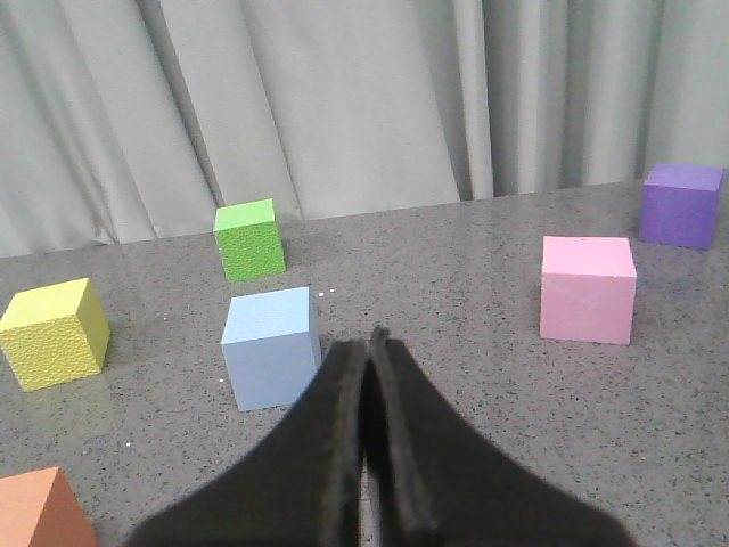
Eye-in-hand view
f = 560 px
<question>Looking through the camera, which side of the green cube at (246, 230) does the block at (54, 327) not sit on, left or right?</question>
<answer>Right</answer>
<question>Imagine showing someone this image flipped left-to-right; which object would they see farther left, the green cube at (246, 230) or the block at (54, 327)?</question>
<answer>The green cube</answer>
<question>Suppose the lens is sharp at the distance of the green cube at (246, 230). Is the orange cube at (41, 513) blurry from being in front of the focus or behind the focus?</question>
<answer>In front of the focus</answer>
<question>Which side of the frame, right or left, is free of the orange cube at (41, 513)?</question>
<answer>Right</answer>
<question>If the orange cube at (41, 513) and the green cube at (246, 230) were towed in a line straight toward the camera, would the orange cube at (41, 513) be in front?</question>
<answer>Yes</answer>
